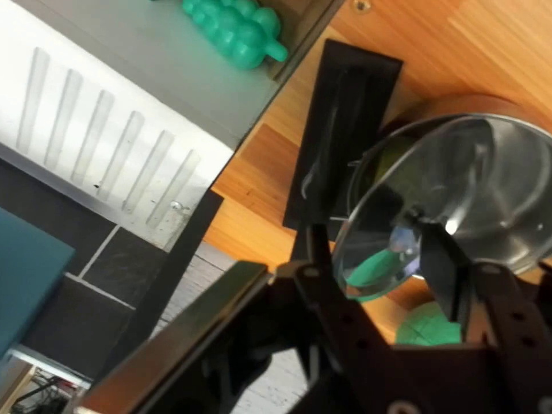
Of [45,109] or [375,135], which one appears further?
[45,109]

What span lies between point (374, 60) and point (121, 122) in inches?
5.91

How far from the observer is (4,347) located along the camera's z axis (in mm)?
209

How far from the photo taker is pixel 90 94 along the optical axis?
244 millimetres

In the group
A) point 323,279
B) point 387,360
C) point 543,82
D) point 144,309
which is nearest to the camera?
point 387,360

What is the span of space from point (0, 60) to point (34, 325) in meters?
0.148

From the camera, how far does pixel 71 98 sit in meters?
0.250

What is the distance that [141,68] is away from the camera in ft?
0.784

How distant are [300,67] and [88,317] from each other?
19.3 cm

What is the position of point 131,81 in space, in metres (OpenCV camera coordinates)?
(-0.075, -0.066, 0.229)

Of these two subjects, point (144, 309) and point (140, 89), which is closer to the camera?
point (144, 309)

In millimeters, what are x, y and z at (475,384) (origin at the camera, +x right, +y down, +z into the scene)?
(39, 35, 80)

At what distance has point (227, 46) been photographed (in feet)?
0.897

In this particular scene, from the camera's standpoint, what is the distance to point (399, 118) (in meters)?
0.189

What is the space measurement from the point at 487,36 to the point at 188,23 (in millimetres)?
198

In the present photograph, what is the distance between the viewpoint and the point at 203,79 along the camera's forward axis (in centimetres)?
26.1

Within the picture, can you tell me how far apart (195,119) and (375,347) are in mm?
185

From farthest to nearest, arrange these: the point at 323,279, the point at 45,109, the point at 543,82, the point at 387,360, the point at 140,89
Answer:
the point at 45,109
the point at 140,89
the point at 543,82
the point at 323,279
the point at 387,360

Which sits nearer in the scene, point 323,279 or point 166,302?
point 323,279

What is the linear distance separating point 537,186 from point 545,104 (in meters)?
0.035

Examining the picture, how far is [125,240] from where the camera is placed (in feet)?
1.014

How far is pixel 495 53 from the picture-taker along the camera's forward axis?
0.163 meters

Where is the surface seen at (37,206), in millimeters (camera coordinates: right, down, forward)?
(-159, -1, 298)
